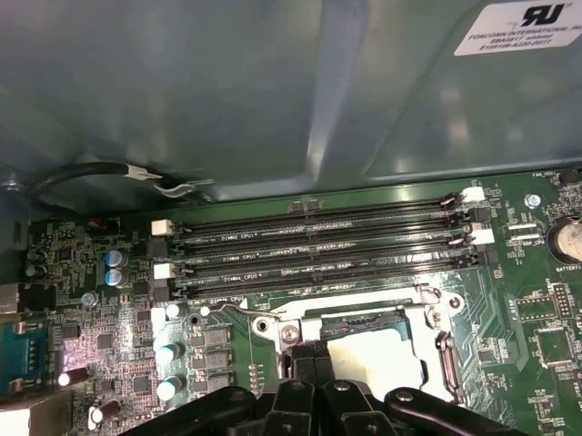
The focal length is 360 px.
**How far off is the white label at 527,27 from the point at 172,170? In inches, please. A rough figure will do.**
5

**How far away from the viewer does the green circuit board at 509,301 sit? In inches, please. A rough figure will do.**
7

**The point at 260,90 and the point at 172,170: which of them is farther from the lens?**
point at 172,170

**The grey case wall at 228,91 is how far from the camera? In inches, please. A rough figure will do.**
4

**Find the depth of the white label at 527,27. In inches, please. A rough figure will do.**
3

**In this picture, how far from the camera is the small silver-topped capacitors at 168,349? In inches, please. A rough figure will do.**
6

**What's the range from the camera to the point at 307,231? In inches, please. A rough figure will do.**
7

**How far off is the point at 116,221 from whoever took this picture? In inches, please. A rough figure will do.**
7

